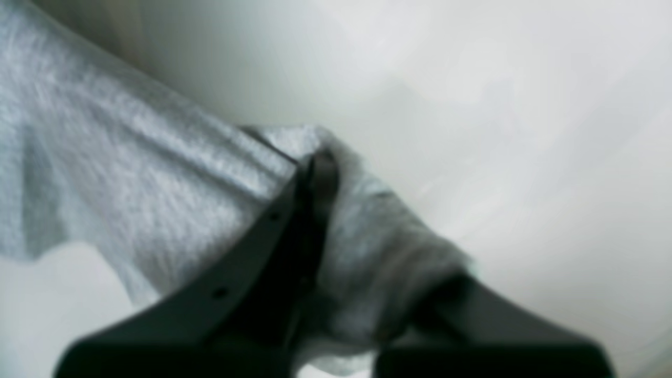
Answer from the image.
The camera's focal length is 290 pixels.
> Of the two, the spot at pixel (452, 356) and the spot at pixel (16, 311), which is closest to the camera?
the spot at pixel (452, 356)
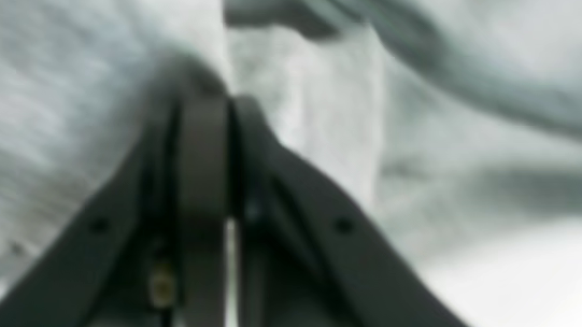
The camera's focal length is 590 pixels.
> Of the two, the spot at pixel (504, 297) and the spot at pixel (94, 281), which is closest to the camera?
the spot at pixel (94, 281)
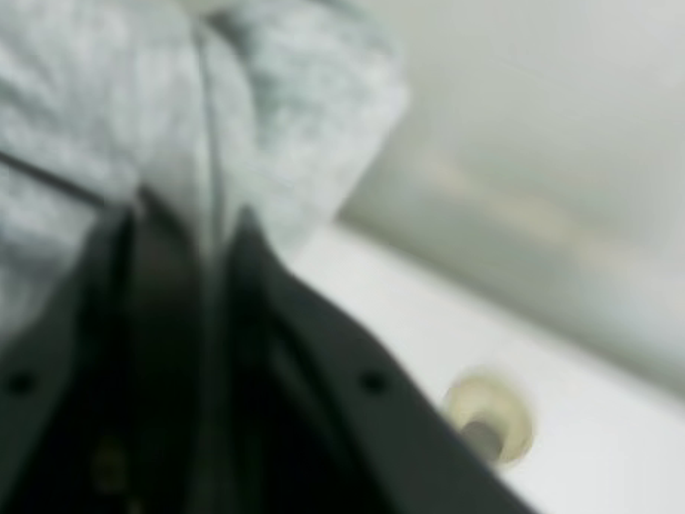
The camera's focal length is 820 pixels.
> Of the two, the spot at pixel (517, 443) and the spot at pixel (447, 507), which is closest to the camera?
the spot at pixel (447, 507)
